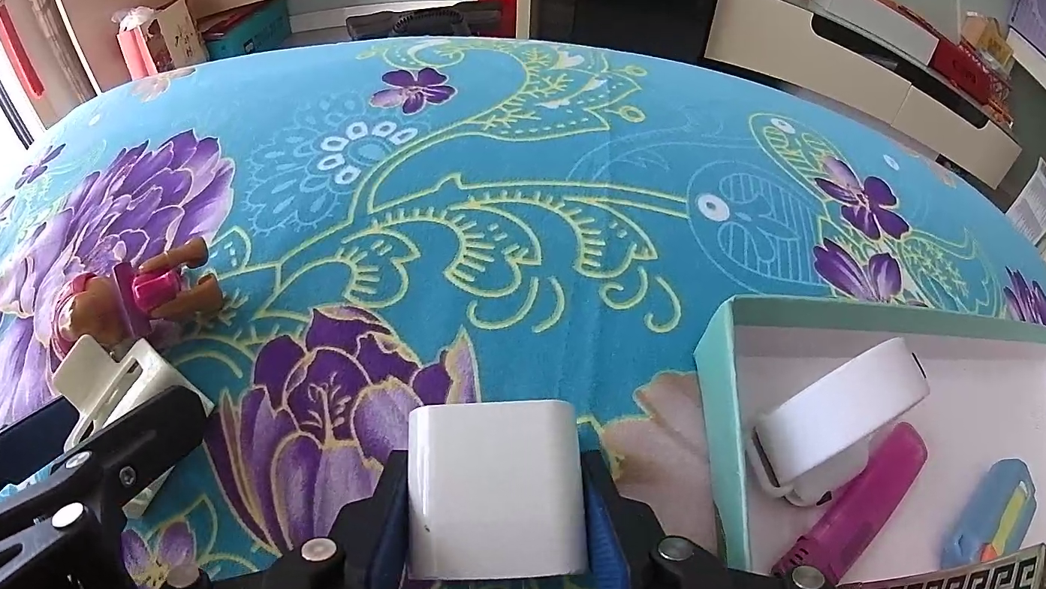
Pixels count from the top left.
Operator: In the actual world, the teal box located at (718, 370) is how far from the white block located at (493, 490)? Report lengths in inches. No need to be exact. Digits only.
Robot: 3
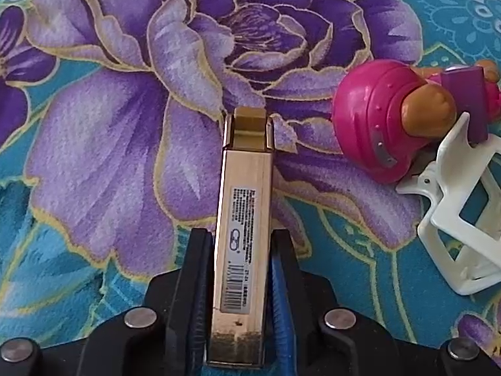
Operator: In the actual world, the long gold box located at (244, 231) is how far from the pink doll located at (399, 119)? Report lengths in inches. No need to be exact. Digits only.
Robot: 2
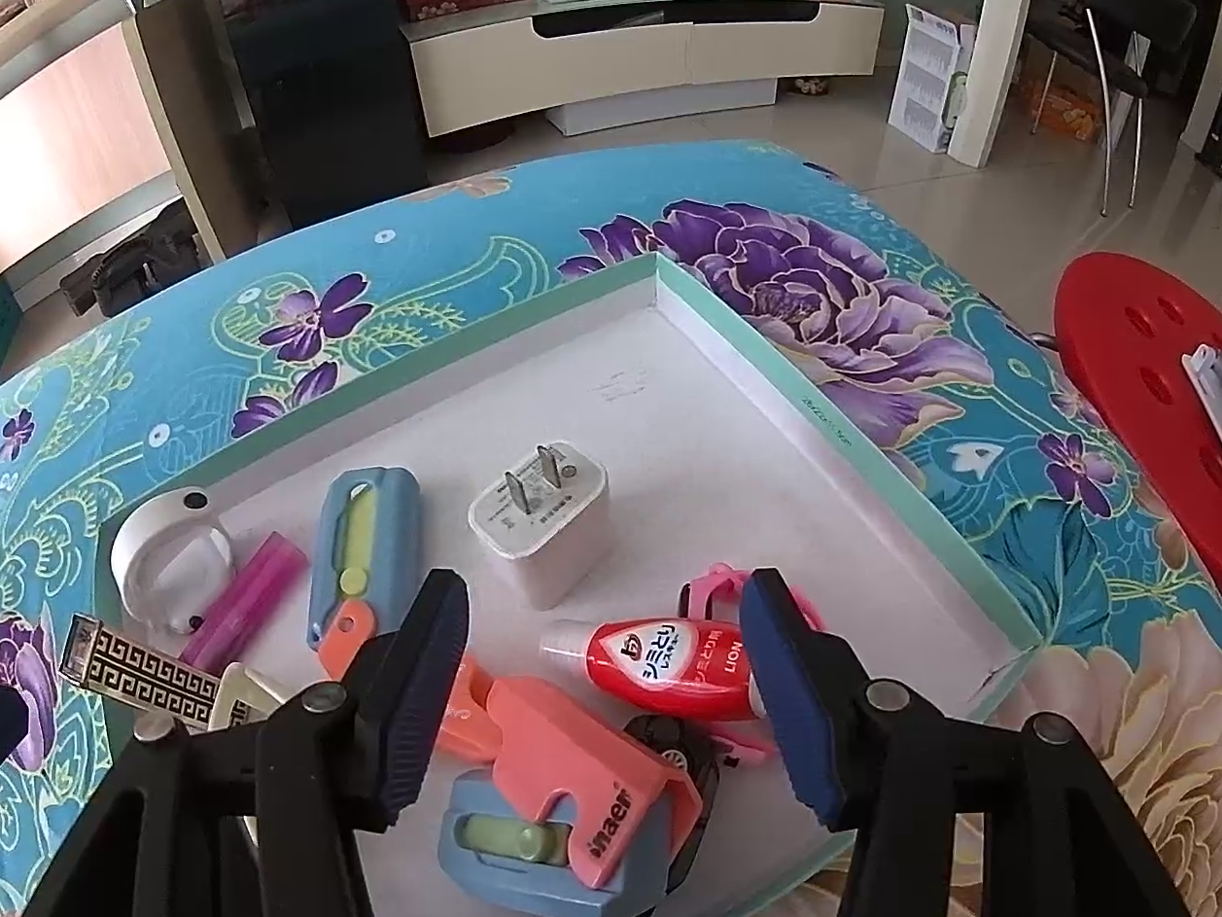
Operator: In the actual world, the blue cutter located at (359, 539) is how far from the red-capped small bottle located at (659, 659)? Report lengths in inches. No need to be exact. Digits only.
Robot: 5
